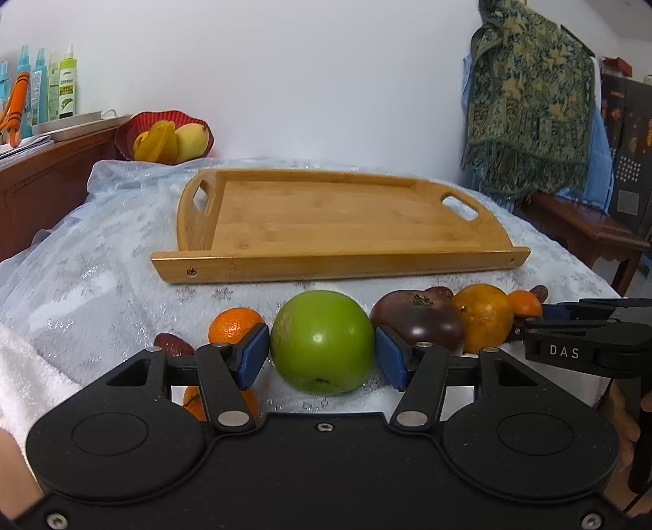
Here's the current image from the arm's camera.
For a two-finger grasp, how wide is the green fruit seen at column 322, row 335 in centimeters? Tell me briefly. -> The green fruit seen at column 322, row 335: about 4.8 centimeters.
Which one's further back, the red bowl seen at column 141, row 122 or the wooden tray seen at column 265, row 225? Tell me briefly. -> The red bowl is further.
